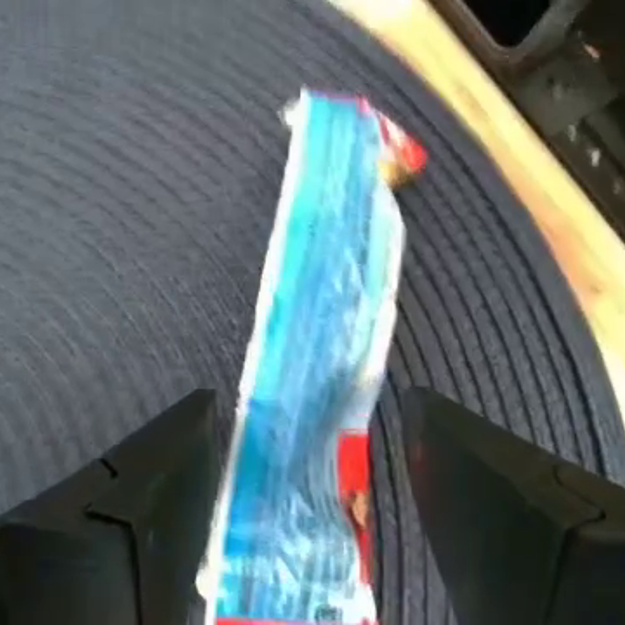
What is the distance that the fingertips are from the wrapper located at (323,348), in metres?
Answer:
0.013 metres.
